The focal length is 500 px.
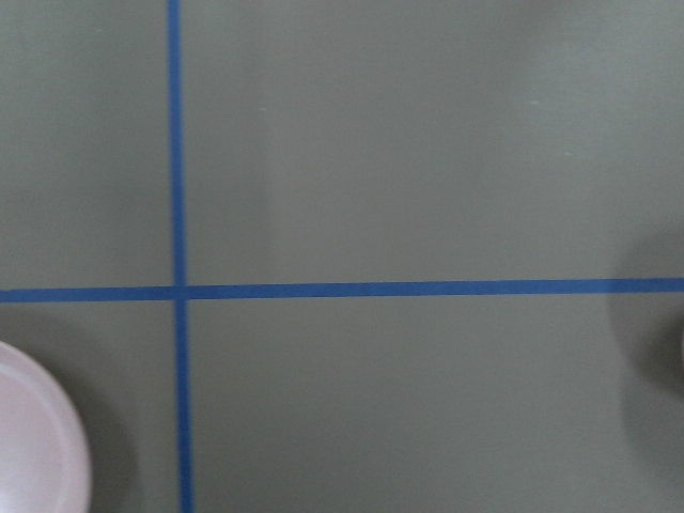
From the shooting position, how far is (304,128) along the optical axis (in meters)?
0.35

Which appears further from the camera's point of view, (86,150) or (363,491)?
(86,150)

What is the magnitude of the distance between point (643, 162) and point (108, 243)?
38.2 centimetres

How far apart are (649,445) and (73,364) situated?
400mm

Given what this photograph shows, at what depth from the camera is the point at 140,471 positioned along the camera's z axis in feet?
1.13

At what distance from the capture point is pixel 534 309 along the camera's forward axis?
13.42 inches

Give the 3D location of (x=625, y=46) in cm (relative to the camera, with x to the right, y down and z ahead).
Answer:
(20.2, -15.1, 35.1)

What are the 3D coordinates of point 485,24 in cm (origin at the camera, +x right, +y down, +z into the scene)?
(10.3, -16.8, 35.5)

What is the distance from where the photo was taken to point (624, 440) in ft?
1.09

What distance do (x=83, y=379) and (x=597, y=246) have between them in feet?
1.22

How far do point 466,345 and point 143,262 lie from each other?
9.21 inches

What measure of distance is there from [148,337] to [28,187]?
0.464 feet

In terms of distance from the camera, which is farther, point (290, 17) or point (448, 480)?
point (290, 17)

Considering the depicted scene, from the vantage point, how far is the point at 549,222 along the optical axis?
1.131 feet

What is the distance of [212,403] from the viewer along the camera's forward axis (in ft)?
1.13

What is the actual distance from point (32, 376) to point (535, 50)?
42.3 cm

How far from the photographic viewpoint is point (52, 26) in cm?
36.7

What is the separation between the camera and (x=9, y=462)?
0.34 m

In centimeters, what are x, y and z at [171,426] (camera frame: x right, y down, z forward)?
(-11.9, 11.7, 34.5)

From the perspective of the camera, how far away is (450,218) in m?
0.35
